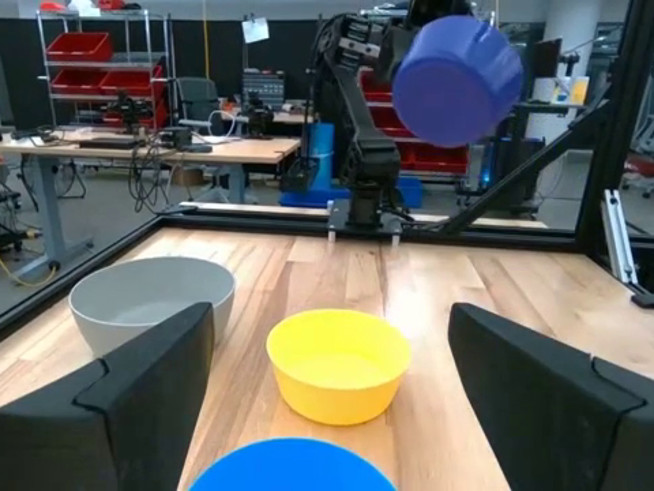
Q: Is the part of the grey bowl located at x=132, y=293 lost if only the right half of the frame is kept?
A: yes
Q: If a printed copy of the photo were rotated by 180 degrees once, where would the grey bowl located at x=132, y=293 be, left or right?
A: right
